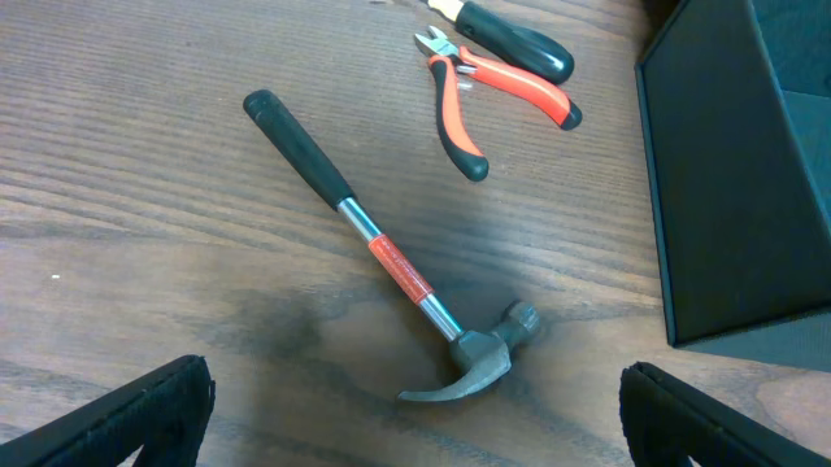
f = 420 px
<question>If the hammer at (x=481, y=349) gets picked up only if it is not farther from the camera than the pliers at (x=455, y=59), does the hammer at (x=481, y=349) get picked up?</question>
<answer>yes</answer>
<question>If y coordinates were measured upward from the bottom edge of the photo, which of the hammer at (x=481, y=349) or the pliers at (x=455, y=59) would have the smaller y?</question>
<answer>the hammer</answer>
